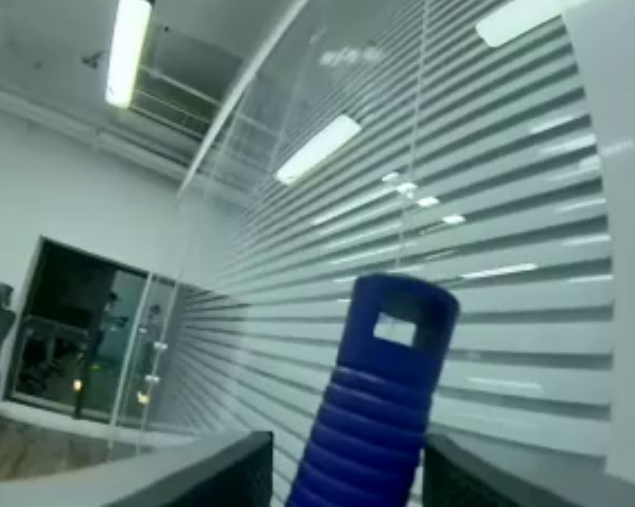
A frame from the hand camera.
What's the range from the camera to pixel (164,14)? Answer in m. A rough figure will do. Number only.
2.46
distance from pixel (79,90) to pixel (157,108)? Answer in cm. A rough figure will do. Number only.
103
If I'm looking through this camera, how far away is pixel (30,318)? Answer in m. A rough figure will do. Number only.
3.00
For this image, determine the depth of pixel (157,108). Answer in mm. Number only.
3224
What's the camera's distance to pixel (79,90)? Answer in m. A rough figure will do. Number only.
3.16
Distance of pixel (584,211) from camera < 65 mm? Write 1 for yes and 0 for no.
0
